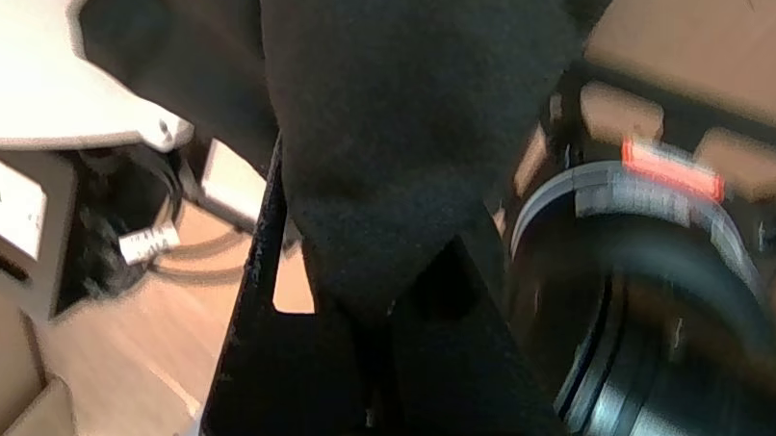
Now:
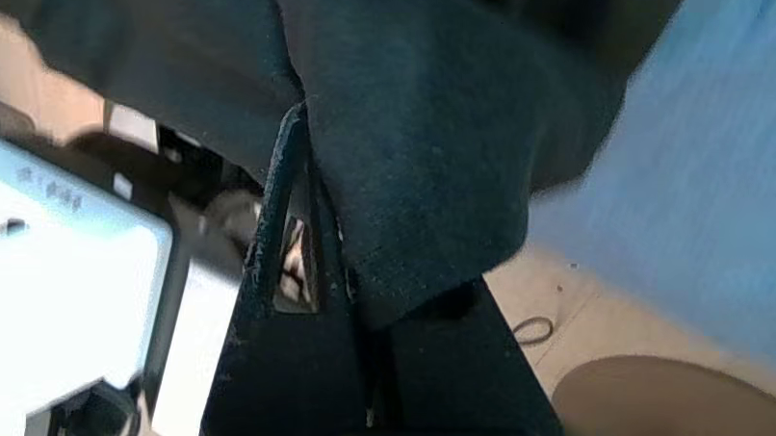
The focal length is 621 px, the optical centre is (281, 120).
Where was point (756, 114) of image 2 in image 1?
out of view
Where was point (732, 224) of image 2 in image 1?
out of view
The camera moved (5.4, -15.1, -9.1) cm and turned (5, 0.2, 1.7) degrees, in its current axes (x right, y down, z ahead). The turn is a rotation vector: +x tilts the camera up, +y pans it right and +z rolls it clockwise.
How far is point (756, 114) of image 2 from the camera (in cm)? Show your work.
In image 1: out of view, so can't triangulate
Estimated depth ≈ 16.7 cm
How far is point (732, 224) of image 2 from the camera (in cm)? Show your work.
In image 1: out of view, so can't triangulate
Estimated depth ≈ 19.0 cm
